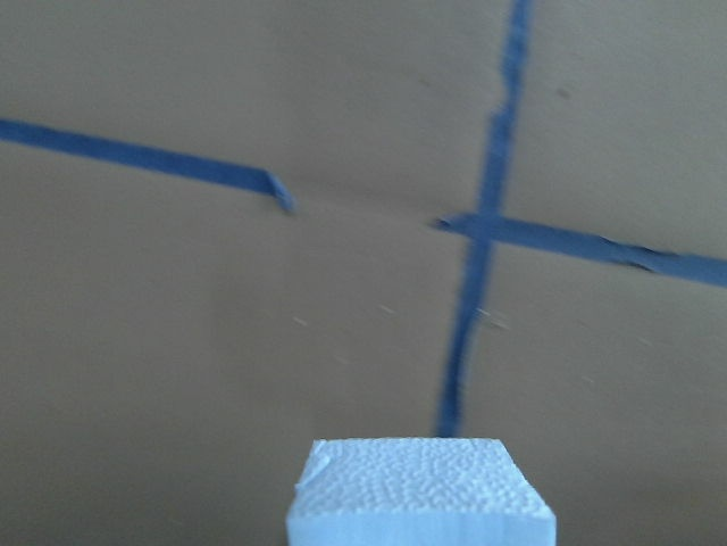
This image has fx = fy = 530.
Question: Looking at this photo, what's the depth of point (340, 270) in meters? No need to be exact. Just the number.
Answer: 0.21

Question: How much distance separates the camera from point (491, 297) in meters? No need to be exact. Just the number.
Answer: 0.21

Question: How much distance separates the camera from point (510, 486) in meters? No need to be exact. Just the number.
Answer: 0.09

